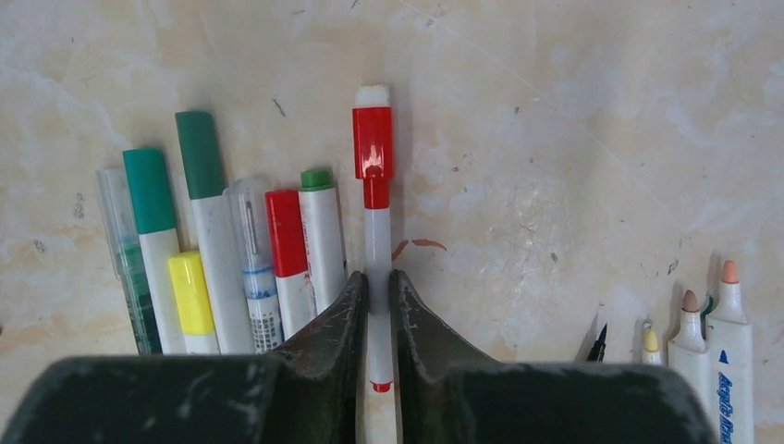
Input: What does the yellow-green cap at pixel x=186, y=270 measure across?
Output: 1.2 centimetres
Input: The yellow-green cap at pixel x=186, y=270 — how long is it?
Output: 3.1 centimetres
